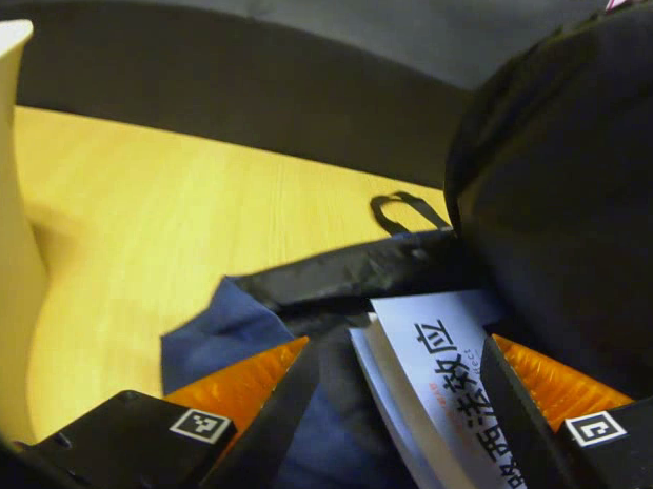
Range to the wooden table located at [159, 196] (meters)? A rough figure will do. 0.33 meters
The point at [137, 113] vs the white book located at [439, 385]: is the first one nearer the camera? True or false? false
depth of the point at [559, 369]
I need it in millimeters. 95 millimeters
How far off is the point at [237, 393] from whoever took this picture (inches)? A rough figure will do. 4 inches
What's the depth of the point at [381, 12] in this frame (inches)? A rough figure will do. 12 inches
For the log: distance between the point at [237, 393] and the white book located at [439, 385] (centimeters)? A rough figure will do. 9 centimeters
